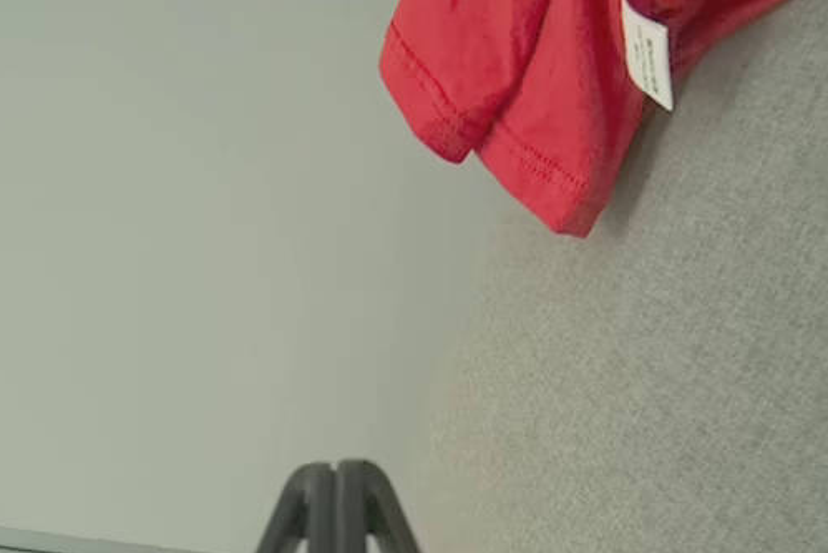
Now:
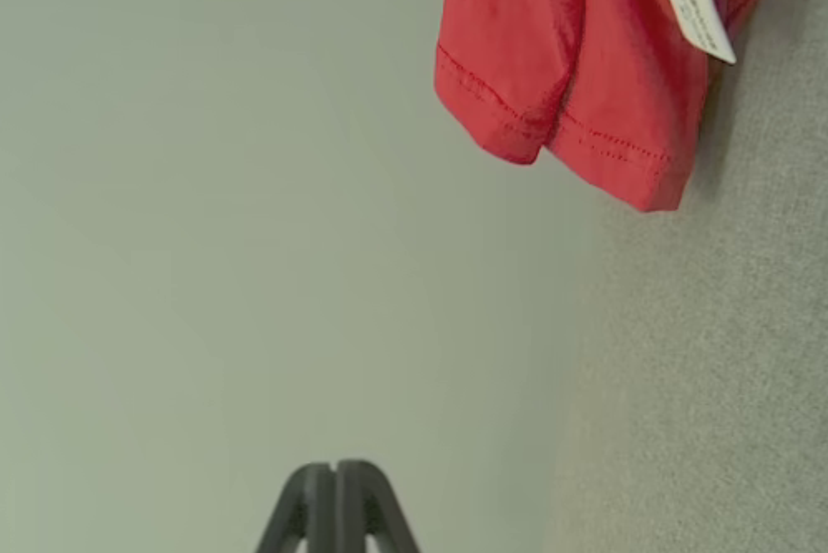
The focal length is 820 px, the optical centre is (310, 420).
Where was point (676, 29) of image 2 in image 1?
[623, 66]
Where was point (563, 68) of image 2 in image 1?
[509, 77]
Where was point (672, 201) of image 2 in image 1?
[583, 229]
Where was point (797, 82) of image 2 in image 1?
[720, 143]
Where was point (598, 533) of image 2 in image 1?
[444, 532]
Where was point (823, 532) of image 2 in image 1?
out of view
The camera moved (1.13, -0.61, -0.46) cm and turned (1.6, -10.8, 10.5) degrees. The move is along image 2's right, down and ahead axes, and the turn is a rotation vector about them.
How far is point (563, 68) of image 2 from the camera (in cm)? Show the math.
In image 1: (509, 77)
Lens distortion: small
Corrected for the turn = (509, 77) rotated by (-1.6, 10.8, -10.5) degrees = (609, 38)
Disparity in x = 609 - 563 = 46 px
Pixels from centre = 609 - 310 = 299 px
Depth = (focal length · move right - pixels from centre · move ahead) / disparity = (820 · 1.13 - 299 · (-0.46)) / 46 = (926.6 - (-137.54)) / 46 = 1064.14 / 46 = 23.1 cm
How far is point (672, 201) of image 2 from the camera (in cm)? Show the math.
In image 1: (583, 229)
Lens distortion: small
Corrected for the turn = (583, 229) rotated by (-1.6, 10.8, -10.5) degrees = (723, 174)
Disparity in x = 723 - 672 = 51 px
Pixels from centre = 723 - 310 = 413 px
Depth = (focal length · move right - pixels from centre · move ahead) / disparity = (820 · 1.13 - 413 · (-0.46)) / 51 = (926.6 - (-189.98)) / 51 = 1116.58 / 51 = 21.9 cm
